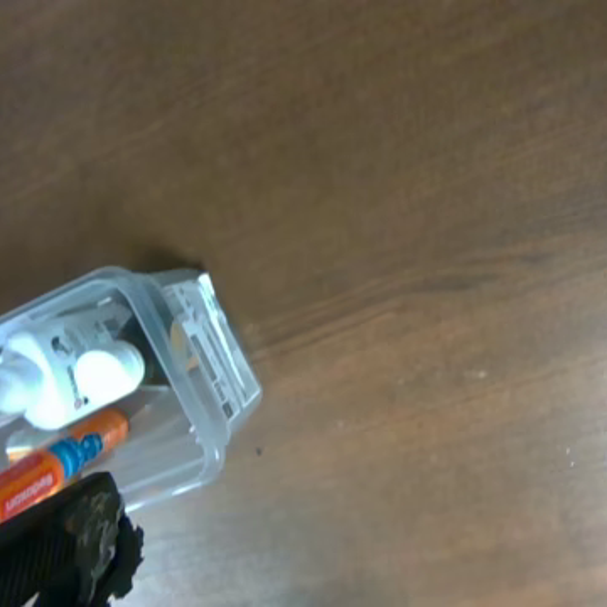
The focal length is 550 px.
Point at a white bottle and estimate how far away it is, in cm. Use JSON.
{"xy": [68, 370], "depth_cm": 31.4}
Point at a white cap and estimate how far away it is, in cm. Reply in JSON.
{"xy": [108, 370], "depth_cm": 28.6}
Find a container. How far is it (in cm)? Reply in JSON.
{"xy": [194, 402], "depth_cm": 30.4}
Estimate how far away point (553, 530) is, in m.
0.387
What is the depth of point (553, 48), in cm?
32.5
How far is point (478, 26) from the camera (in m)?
0.330
